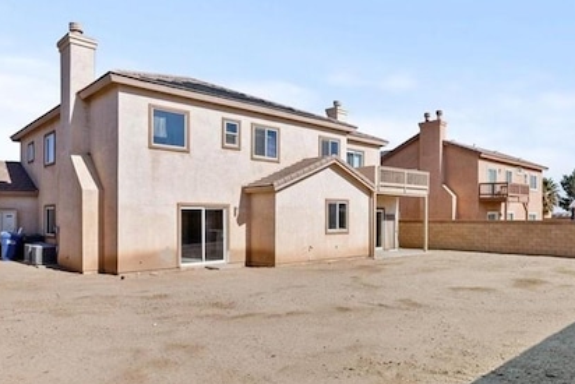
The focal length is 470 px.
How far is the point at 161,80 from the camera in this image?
682 inches

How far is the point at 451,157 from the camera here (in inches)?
1210

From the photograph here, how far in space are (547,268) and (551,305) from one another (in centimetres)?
748

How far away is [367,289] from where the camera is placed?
11971 millimetres

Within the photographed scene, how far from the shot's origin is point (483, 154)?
29499 millimetres

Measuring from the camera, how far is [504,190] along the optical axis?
2979 centimetres

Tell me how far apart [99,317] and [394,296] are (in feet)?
20.5

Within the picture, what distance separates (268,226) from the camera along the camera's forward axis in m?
17.3

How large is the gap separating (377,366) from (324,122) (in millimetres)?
15465

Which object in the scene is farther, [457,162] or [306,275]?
[457,162]

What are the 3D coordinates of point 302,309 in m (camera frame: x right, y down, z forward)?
(0.30, 2.34, 9.57)

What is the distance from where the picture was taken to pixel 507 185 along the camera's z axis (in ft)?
97.7

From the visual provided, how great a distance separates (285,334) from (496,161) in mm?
27731

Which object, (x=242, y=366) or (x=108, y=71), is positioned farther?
(x=108, y=71)

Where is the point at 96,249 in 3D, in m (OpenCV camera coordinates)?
(-6.11, 1.83, 15.57)

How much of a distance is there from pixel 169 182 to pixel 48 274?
181 inches

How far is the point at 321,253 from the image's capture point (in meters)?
18.6

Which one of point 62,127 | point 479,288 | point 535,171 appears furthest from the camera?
point 535,171

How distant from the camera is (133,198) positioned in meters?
15.1

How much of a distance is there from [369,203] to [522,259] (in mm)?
6878

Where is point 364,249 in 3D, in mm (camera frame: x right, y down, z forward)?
(3327, 2435, 20220)

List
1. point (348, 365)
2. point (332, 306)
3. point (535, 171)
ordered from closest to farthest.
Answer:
1. point (348, 365)
2. point (332, 306)
3. point (535, 171)

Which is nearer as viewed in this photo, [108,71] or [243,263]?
[108,71]
